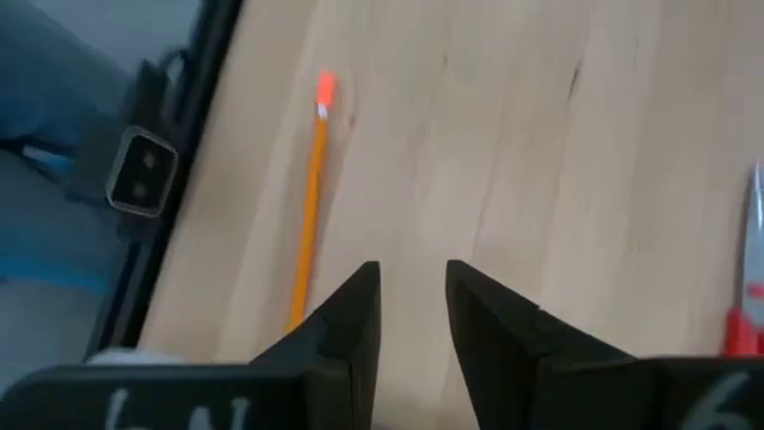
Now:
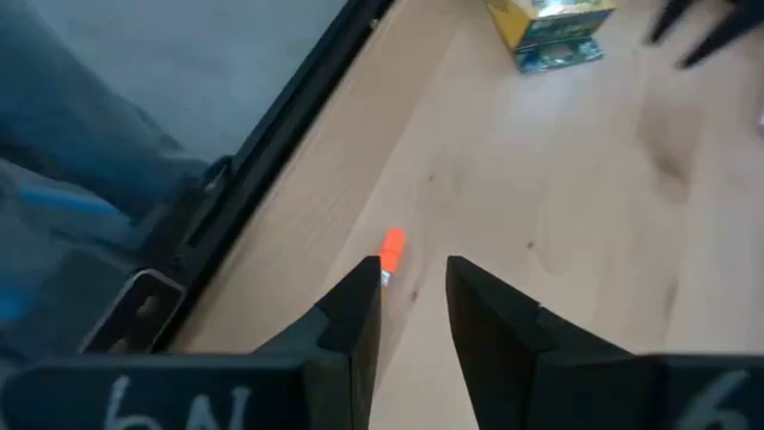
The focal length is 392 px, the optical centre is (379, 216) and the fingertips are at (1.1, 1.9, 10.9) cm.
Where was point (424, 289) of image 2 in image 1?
[360, 117]
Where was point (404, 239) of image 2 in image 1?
[334, 81]
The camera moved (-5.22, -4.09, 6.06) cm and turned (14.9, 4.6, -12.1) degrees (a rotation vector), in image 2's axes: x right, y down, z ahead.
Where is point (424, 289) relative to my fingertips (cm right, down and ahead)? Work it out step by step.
In image 1: (360, 117)
Lens distortion: small
Without the rotation = (360, 117) rotated by (-14.9, -4.6, 12.1) degrees = (340, 215)
Shift in x = 340 − 424 = -84 px
Pixels from centre = 340 − 379 = -39 px
Depth = (focal length × move right − pixels from centre × move ahead) / shift = (392 × (-5.22) − (-39) × 6.06) / (-84) = (-2046.24 − (-236.34)) / (-84) = -1809.9 / (-84) = 21.5 cm
Right of the camera = (x − centre x) × depth / focal length = (424 − 379) × 21.5 / 392 = 2.5 cm
Down from the camera = (y − centre y) × depth / focal length = (289 − 216) × 21.5 / 392 = 4.0 cm
Offset = (right, down, depth) − fingertips = (2.5, 4.0, 21.5) − (1.1, 1.9, 10.9) = (1.4, 2.1, 10.6) cm
Between the fingers? no
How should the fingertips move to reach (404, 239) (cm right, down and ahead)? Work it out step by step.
In image 1: (334, 81)
Lens distortion: small
Without the rotation = (334, 81) rotated by (-14.9, -4.6, 12.1) degrees = (323, 177)
Shift in x = 323 − 404 = -81 px
Pixels from centre = 323 − 379 = -56 px
Depth = (focal length × move right − pixels from centre × move ahead) / shift = (392 × (-5.22) − (-56) × 6.06) / (-81) = (-2046.24 − (-339.36)) / (-81) = -1706.88 / (-81) = 21.1 cm
Right of the camera = (x − centre x) × depth / focal length = (404 − 379) × 21.1 / 392 = 1.3 cm
Down from the camera = (y − centre y) × depth / focal length = (239 − 216) × 21.1 / 392 = 1.2 cm
Offset = (right, down, depth) − fingertips = (1.3, 1.2, 21.1) − (1.1, 1.9, 10.9) = (0.2, -0.7, 10.2) cm
Between the fingers? no
